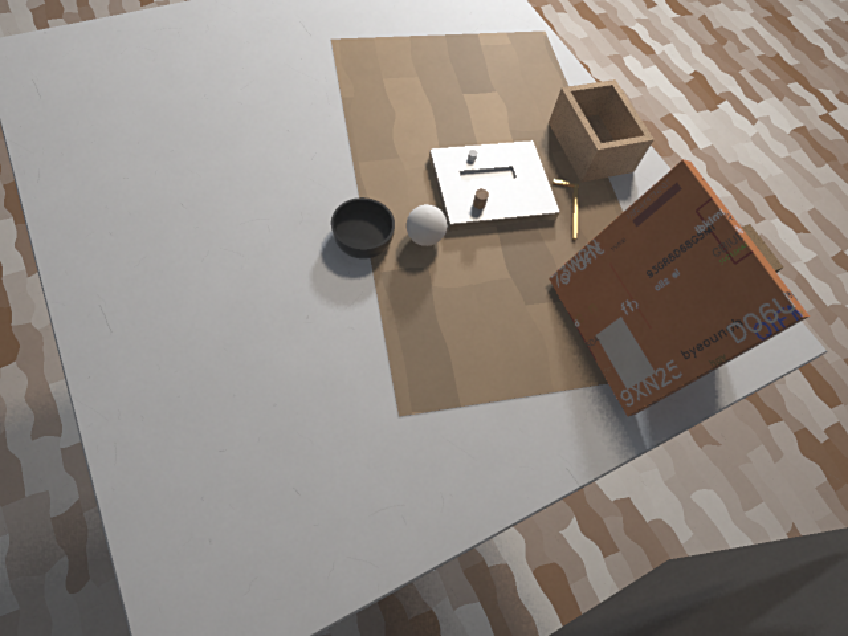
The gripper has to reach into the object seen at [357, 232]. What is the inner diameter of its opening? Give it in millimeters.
61 mm
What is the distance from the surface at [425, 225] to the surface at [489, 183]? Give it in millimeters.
115 mm
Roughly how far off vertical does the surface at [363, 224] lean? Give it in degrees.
90 deg
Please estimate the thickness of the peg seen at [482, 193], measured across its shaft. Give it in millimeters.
15 mm
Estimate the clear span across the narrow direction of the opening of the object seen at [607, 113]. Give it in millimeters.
57 mm
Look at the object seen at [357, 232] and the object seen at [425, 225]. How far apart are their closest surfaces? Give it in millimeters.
12 mm
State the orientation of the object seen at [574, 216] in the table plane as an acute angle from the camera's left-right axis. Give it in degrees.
82 deg
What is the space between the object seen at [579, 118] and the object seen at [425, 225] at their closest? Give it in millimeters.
189 mm
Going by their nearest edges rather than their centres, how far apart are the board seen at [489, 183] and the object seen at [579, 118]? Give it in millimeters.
41 mm
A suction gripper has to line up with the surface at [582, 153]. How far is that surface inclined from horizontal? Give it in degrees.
90 deg
